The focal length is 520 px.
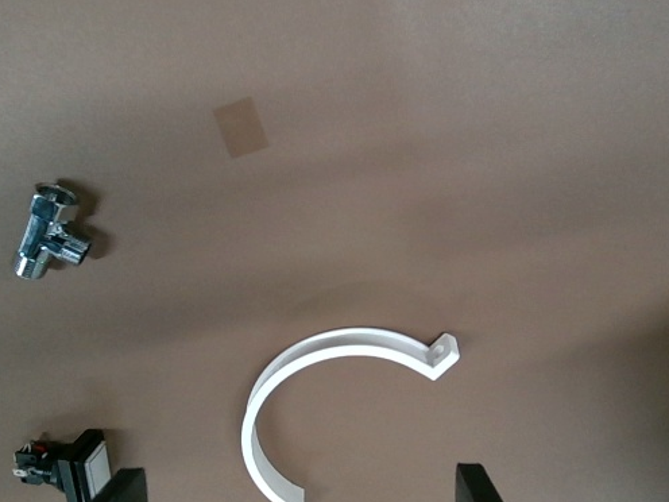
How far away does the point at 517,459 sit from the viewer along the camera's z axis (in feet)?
1.30

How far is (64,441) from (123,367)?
8.4 cm

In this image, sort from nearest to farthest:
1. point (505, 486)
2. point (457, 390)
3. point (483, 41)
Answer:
point (483, 41), point (457, 390), point (505, 486)

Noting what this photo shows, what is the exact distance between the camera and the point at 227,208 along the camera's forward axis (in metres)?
0.32

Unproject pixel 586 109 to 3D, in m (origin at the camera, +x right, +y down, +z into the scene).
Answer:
(0.148, -0.083, 0.309)

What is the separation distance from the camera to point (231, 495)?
1.319 ft

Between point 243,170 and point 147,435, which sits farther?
point 147,435

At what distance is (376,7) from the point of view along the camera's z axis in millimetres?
288

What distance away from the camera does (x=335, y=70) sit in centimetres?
29.8

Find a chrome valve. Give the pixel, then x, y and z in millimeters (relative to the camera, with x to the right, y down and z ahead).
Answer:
(46,231), at (-169, -11, 307)

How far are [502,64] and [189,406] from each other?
0.30 metres

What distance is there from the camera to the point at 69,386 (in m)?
0.36

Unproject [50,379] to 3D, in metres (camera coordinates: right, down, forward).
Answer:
(-0.199, 0.090, 0.361)

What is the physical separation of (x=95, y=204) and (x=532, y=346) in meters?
0.30

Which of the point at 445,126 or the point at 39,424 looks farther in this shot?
the point at 39,424

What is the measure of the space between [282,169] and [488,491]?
0.750 ft

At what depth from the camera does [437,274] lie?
0.34 m

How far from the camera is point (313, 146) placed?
0.31 meters
